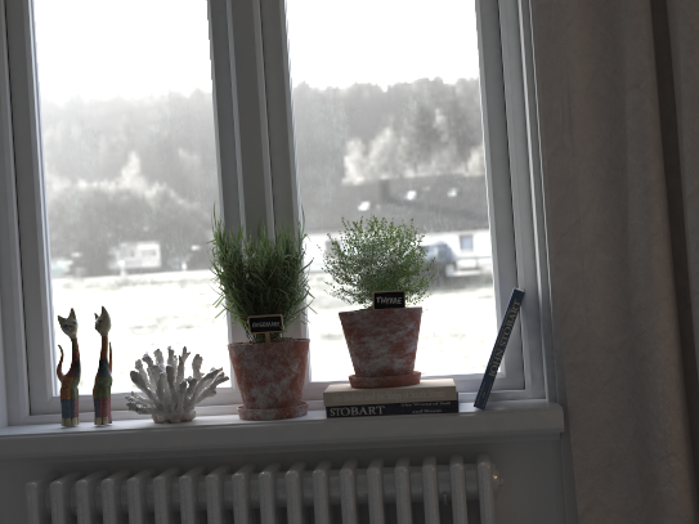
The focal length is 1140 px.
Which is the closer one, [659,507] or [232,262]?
[659,507]

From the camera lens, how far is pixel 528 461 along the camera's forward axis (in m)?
2.07

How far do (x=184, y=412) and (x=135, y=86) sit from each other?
0.66 metres

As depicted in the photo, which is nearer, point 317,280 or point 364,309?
point 364,309

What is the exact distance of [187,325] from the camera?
225cm

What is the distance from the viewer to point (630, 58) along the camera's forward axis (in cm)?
194

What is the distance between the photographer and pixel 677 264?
78.1 inches

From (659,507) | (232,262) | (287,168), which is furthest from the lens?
(287,168)

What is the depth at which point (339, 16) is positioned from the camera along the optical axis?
224 centimetres

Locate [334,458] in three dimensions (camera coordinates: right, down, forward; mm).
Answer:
(-29, 363, 2104)

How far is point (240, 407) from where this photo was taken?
2.13 meters

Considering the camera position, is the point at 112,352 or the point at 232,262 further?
the point at 112,352

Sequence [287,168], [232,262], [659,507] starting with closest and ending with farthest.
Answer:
[659,507] < [232,262] < [287,168]

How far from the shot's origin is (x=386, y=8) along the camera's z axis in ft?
7.32

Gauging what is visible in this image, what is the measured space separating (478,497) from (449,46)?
854mm

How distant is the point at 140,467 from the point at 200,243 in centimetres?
45

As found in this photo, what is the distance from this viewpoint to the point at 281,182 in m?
2.22

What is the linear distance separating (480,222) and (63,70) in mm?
890

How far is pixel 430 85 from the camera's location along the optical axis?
222cm

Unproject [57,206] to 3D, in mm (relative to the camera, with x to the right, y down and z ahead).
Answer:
(-591, -112, 2283)

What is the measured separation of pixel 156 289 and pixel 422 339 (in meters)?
0.54

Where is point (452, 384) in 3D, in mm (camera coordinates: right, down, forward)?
(181, 217, 2031)

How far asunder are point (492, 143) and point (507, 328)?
0.39 meters
